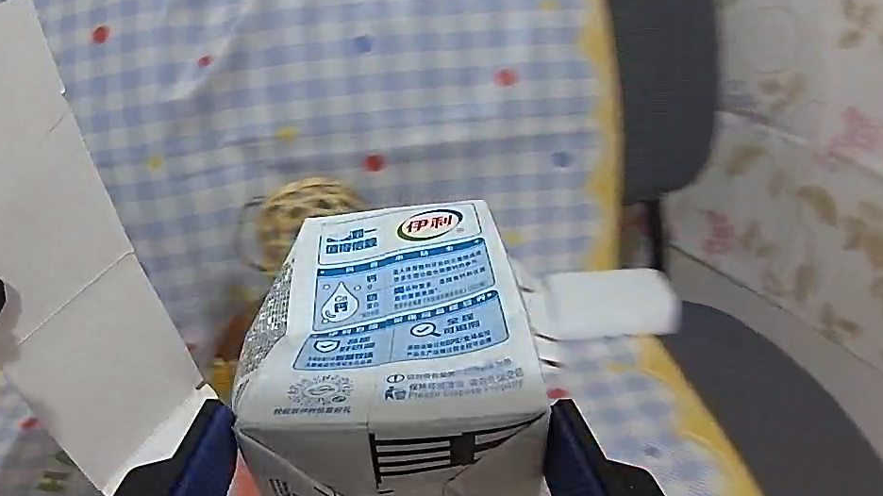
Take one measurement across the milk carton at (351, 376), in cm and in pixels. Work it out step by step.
Actual span ≈ 6.7 cm
Opposite edges: (235, 388), (537, 358)
Apparent span = √((537 - 235)² + (388 - 358)²) = 303 px
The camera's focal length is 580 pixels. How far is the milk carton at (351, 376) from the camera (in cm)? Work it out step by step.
Distance = focal length · actual span / apparent span = 580 · 6.7 / 303 = 12.8 cm
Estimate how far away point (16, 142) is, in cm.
18.1
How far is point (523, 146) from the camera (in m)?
0.47
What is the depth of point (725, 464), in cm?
29.8
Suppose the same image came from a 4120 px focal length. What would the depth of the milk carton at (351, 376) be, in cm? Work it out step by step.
Distance = focal length · actual span / apparent span = 4120 · 6.7 / 303 = 91.1 cm
